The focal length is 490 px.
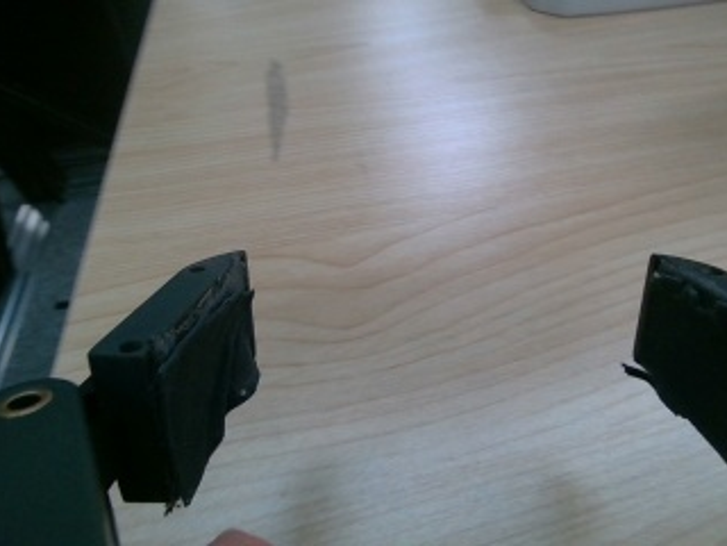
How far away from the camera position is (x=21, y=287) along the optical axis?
114.7 centimetres

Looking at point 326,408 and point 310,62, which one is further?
point 310,62

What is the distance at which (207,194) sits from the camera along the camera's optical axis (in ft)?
0.647

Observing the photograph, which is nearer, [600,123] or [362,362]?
[362,362]

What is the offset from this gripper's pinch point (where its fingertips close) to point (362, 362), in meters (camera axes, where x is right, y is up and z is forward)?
(-0.017, -0.023, 0.029)

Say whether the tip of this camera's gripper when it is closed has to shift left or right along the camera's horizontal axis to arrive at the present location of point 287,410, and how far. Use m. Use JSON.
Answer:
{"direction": "left", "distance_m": 0.037}

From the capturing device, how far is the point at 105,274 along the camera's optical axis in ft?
0.570

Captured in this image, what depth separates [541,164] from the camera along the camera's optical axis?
191 mm

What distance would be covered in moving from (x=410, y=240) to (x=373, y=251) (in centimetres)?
1.3

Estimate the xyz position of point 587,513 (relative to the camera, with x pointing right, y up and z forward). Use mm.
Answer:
(51, -54, 108)

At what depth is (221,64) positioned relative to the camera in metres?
0.272

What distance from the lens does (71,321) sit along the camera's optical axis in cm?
16.1

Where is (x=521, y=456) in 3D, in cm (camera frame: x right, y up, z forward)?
(3.9, -4.5, 11.8)

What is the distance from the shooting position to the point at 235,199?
0.637 feet

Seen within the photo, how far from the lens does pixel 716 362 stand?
7.4 centimetres

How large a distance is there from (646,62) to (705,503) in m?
0.215

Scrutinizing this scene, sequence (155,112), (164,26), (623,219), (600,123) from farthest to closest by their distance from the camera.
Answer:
(164,26), (155,112), (600,123), (623,219)

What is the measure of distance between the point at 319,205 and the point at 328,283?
0.039 m

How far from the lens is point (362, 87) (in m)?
0.243

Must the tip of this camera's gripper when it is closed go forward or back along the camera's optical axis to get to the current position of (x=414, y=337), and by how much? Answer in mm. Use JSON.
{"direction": "forward", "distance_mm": 33}

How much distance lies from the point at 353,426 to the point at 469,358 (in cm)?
3.7

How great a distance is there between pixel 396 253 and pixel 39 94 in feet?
4.638

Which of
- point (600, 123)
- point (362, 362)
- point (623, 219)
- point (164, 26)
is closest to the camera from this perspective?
point (362, 362)

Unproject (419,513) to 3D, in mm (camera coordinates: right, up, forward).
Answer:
(13, -55, 112)

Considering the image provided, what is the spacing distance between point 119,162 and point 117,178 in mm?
11

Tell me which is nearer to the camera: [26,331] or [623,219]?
[623,219]

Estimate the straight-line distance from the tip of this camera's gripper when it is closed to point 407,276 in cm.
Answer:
4.9
